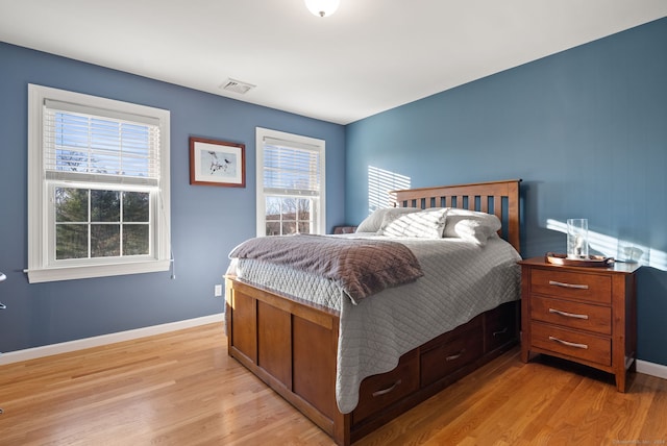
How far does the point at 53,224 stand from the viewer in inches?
107

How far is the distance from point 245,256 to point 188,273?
4.22 ft

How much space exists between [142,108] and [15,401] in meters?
2.35

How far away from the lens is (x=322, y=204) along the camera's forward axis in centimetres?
443

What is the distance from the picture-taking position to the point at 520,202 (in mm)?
2904

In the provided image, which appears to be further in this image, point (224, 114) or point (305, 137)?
point (305, 137)

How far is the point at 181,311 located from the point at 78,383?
114 centimetres

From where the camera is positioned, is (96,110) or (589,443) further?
(96,110)

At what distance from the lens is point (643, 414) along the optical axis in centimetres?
179

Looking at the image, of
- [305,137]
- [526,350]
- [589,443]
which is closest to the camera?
[589,443]

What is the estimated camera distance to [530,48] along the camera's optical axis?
2.61m

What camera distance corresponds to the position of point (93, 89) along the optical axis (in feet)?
9.32

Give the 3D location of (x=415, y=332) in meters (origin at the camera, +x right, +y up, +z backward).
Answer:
(0.43, -0.58, -1.78)

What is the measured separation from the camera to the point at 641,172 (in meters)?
2.30

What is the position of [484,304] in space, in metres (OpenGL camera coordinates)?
(1.02, -0.55, -2.29)

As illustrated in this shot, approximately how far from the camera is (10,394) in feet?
6.75

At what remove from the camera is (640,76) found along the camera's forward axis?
230 centimetres

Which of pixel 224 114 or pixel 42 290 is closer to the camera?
pixel 42 290

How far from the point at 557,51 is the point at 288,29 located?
2094 millimetres

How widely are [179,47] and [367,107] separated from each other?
6.92 feet

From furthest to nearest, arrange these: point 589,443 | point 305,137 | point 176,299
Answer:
1. point 305,137
2. point 176,299
3. point 589,443

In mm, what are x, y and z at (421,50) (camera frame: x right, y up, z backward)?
(684, 1340, -2625)

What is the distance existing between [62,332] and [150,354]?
2.49ft
